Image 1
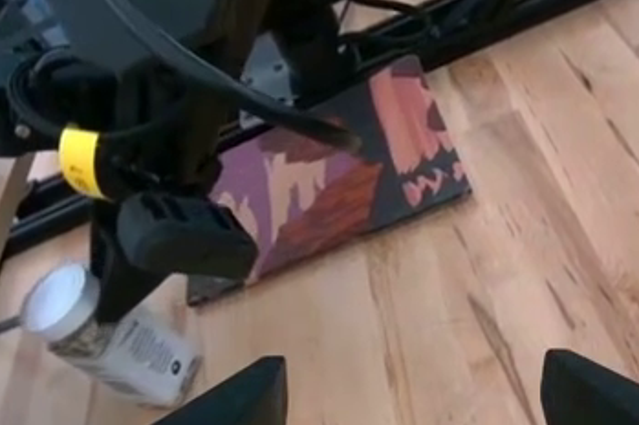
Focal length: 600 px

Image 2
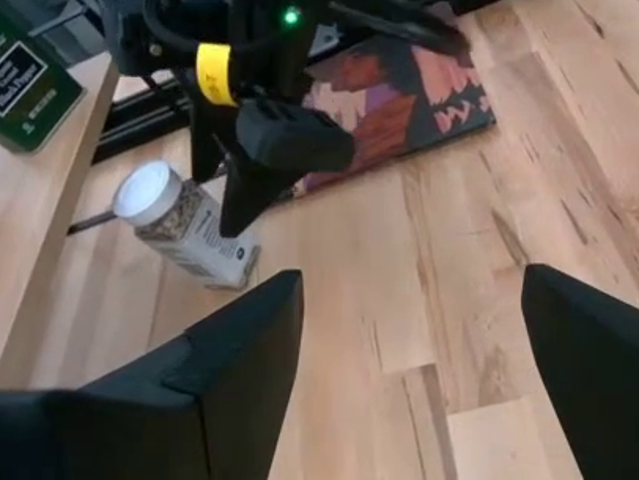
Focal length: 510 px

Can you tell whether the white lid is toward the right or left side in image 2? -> left
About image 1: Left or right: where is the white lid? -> left
